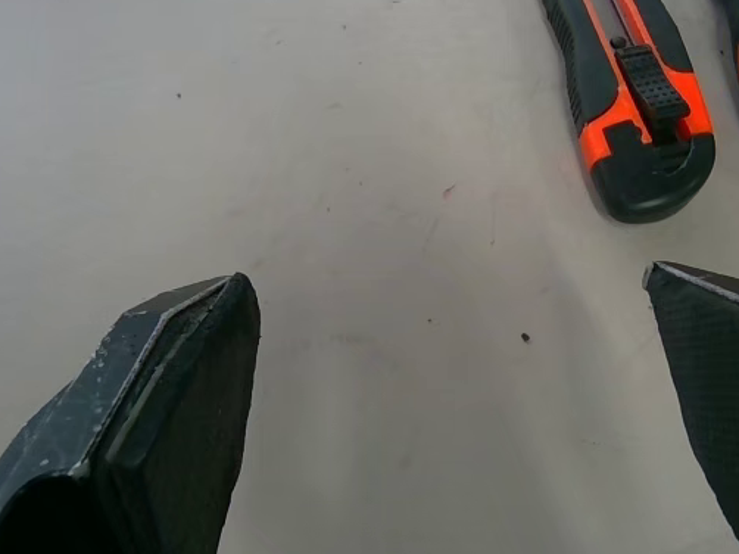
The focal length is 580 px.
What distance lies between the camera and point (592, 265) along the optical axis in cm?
16.0

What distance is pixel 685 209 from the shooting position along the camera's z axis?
16.2 centimetres

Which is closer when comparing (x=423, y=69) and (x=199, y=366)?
(x=199, y=366)

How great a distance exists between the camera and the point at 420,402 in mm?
151

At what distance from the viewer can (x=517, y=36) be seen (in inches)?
7.28

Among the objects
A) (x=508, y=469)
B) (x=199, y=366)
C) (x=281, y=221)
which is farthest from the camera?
(x=281, y=221)

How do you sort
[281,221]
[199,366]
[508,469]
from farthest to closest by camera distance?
[281,221], [508,469], [199,366]

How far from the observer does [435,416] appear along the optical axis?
0.493 feet

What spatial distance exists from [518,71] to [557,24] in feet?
0.065

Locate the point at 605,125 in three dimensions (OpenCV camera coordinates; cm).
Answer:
(6.8, -4.3, 16.3)

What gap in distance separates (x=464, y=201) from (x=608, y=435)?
0.075 meters

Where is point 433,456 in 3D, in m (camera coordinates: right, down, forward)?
(0.016, 0.045, 0.147)

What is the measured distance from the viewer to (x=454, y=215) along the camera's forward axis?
16.9 centimetres

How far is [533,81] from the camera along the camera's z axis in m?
0.179

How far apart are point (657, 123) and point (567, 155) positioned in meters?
0.026

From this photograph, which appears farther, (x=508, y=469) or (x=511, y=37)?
(x=511, y=37)

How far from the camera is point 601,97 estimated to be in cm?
16.6

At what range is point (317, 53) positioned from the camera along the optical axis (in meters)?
0.191

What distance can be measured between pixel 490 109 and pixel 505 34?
0.095 ft

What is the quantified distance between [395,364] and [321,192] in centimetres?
5.6

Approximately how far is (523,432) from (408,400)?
0.030m

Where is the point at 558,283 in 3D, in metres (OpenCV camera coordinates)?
(0.052, 0.002, 0.159)

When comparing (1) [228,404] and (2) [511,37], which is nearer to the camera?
(1) [228,404]
